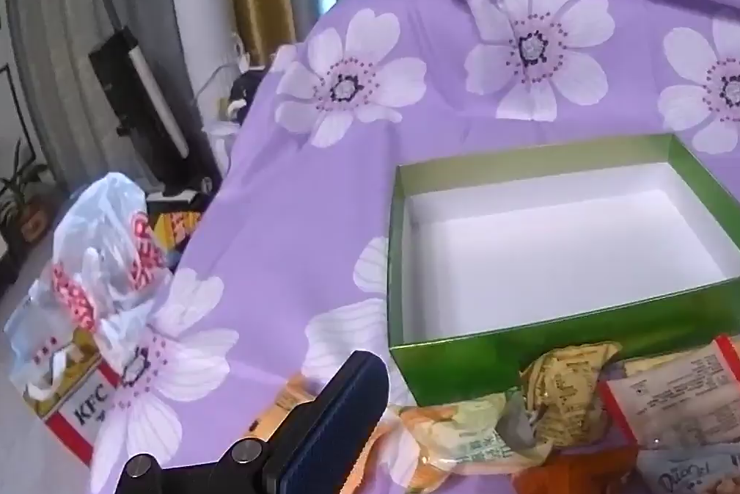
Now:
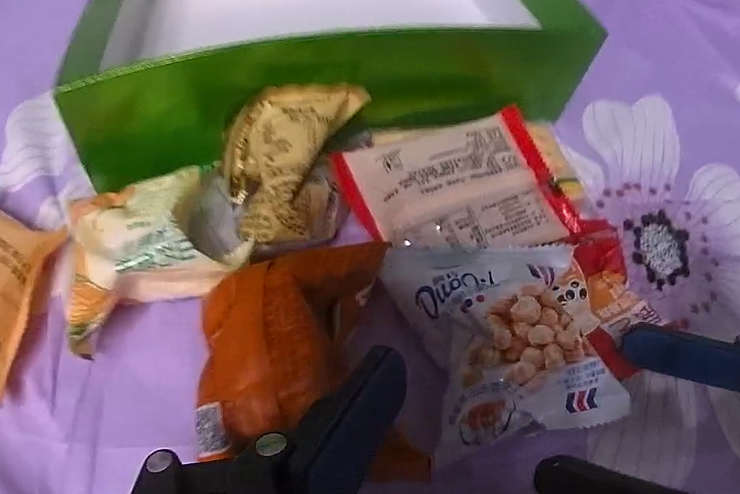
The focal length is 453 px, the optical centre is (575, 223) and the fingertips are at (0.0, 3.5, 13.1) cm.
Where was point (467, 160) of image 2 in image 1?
[693, 382]
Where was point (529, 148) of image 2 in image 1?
[737, 365]
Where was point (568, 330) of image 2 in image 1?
out of view
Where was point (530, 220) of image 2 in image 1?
[736, 421]
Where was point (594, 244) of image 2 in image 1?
out of view
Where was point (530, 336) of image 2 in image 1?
out of view
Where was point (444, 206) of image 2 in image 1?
[678, 417]
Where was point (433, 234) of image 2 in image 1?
[670, 437]
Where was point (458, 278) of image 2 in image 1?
[686, 468]
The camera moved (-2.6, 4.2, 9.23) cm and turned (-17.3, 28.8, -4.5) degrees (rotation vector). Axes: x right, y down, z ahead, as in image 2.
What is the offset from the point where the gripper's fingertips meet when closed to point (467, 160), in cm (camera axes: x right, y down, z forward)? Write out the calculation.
Match in image 1: (693, 382)
Lens distortion: too large to triangulate
Depth: about 19.0 cm
Right of the camera = (x - centre x) * depth / focal length = (467 - 575) * 19.0 / 453 = -4.5 cm
Down from the camera = (y - centre y) * depth / focal length = (160 - 223) * 19.0 / 453 = -2.6 cm
From the fingertips = (right, down, depth) - fingertips = (-4.5, -2.6, 19.0) - (0.0, 3.5, 13.1) = (-4.5, -6.1, 5.9) cm
Between the fingers? no
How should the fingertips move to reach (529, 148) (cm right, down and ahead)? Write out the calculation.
Match in image 1: (737, 365)
Lens distortion: too large to triangulate
Depth: about 21.3 cm
Right of the camera = (x - centre x) * depth / focal length = (529 - 575) * 21.3 / 453 = -2.2 cm
Down from the camera = (y - centre y) * depth / focal length = (148 - 223) * 21.3 / 453 = -3.5 cm
From the fingertips = (right, down, depth) - fingertips = (-2.2, -3.5, 21.3) - (0.0, 3.5, 13.1) = (-2.2, -7.0, 8.2) cm
Between the fingers? no
